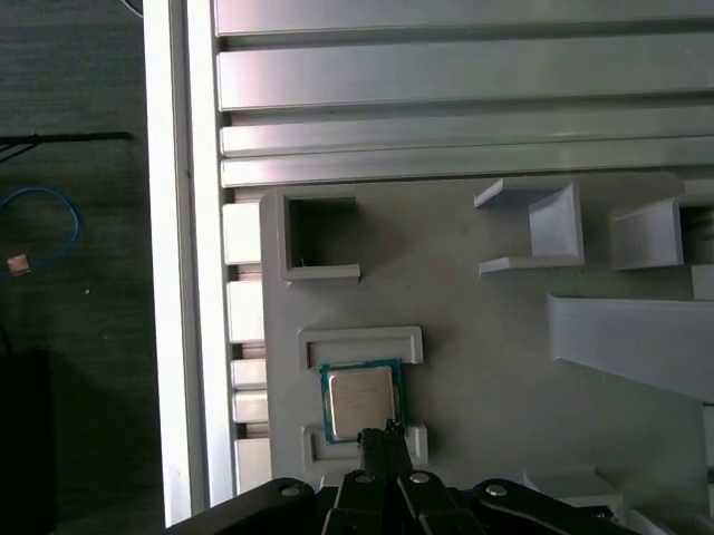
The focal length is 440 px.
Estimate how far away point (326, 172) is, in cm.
22.8
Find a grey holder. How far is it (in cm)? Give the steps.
Pixel: (671, 231)
Opposite edges: (661, 201), (665, 266)
Span in the image = √((665 - 661)² + (266 - 201)²) = 65 px
Actual span ≈ 2.8 cm
Distance from the camera = focal length · actual span / span in the image = 440 · 2.8 / 65 = 19.0 cm
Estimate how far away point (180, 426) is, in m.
0.223
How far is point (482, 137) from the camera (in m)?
0.231
